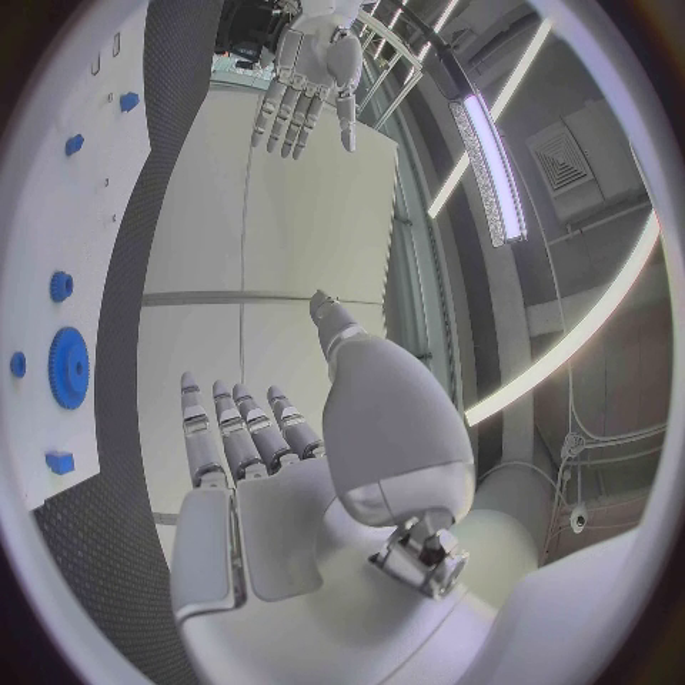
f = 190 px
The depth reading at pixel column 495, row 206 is 39.1 cm.
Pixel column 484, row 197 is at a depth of 40.7 cm.
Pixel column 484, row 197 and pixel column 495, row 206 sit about 4.0 cm from each other.
